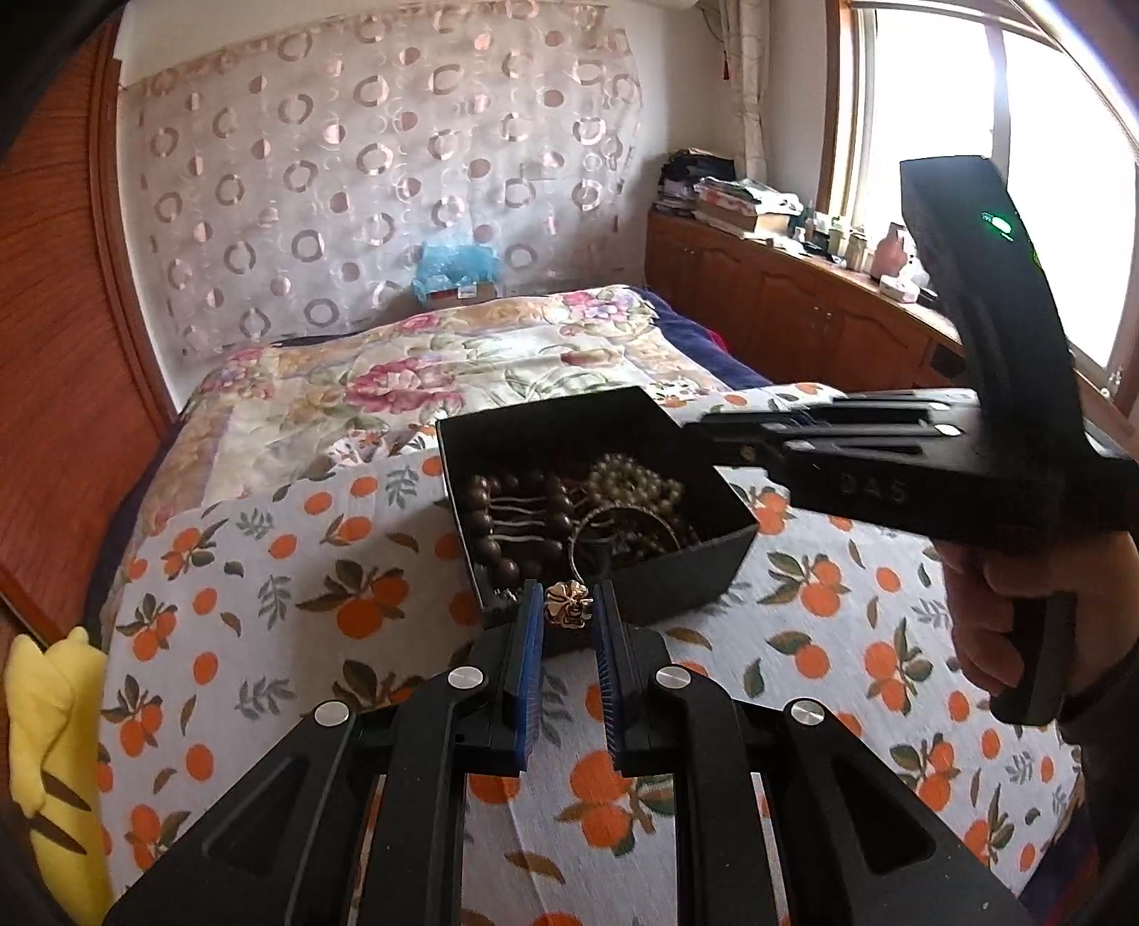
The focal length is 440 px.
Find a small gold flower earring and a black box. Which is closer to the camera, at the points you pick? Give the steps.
Small gold flower earring: pixel (567, 605), depth ≈ 12.8 cm
Black box: pixel (704, 570), depth ≈ 18.8 cm
Depths: 12.8 < 18.8
Closer: small gold flower earring
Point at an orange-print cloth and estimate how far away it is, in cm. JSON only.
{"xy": [299, 570], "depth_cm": 22.2}
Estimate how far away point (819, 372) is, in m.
1.31
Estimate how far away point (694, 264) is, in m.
1.74
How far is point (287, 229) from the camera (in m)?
1.31
